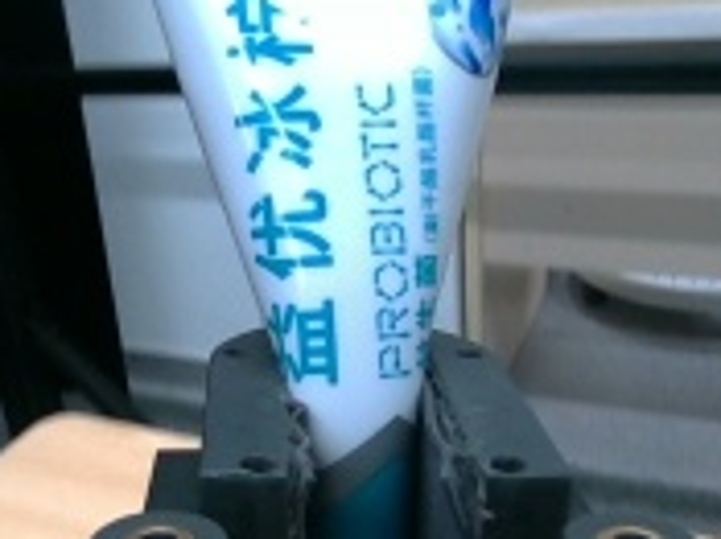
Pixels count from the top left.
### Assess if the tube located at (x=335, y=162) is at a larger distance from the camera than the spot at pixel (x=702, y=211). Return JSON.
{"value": false}

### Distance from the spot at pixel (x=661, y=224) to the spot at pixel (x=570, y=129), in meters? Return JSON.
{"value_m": 0.202}

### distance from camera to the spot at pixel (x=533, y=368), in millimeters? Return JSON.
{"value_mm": 1881}

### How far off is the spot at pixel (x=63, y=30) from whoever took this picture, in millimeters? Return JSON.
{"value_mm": 1426}

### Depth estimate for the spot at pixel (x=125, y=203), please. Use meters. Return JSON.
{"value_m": 1.702}

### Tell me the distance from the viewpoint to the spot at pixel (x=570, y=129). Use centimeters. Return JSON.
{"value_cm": 142.9}

